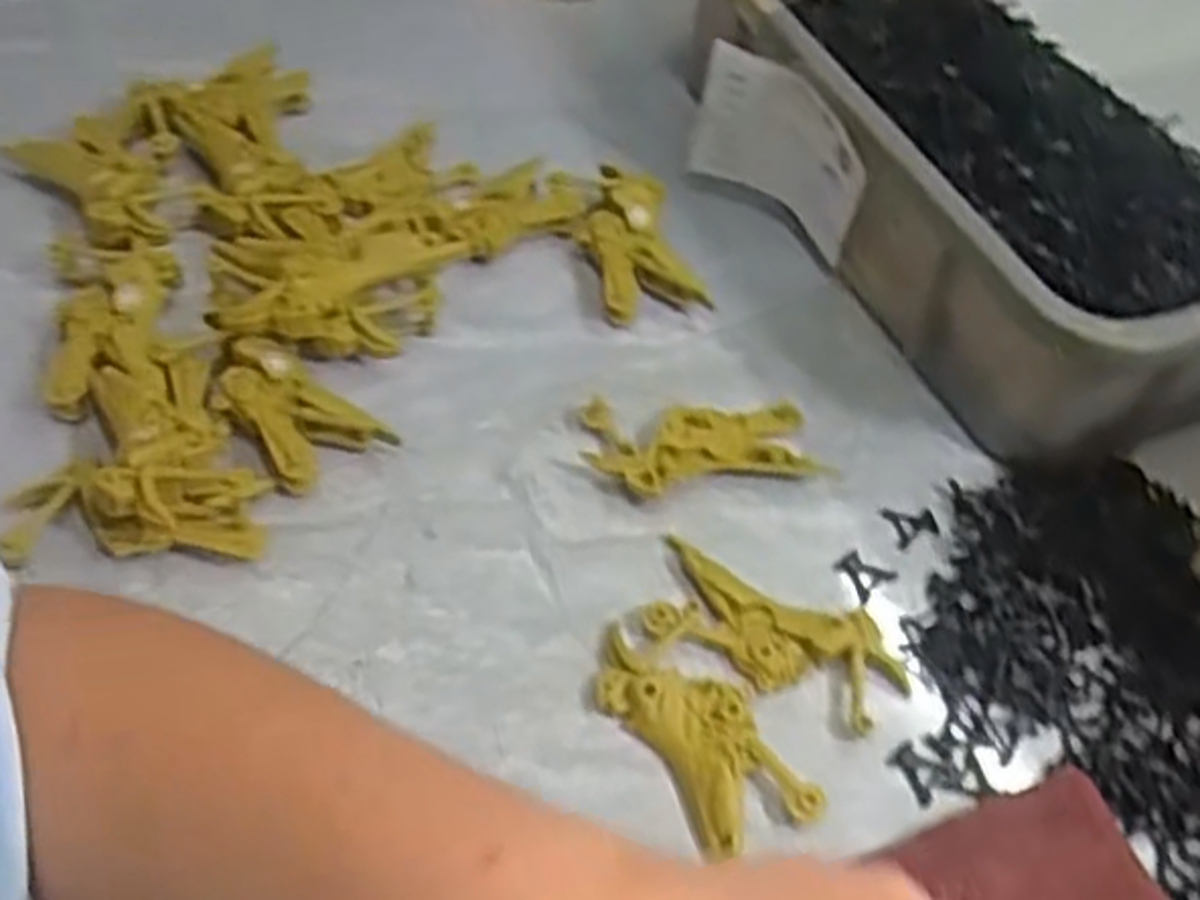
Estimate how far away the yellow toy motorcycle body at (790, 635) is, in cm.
47.8
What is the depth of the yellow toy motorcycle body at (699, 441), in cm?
53.6
